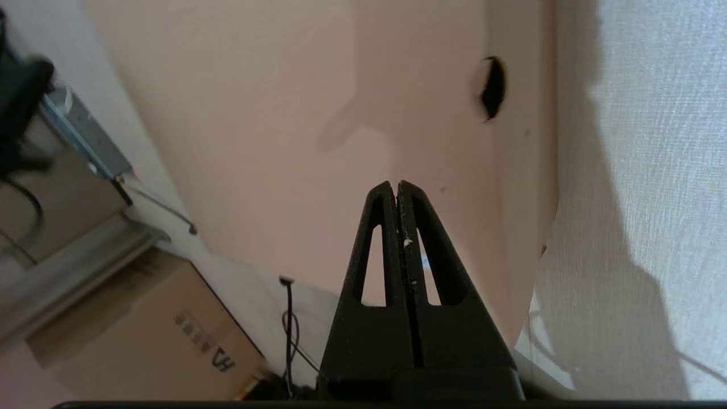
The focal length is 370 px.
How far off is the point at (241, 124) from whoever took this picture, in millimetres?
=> Roughly 261 mm from the viewpoint.
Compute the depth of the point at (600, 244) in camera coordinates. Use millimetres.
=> I'd estimate 324 mm.
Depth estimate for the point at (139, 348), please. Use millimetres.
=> It's about 994 mm away.
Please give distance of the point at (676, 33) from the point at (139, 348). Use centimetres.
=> It comes to 124 cm.
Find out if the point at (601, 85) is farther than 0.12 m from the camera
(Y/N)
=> Y.
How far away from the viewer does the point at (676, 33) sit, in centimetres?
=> Depth: 21 cm.
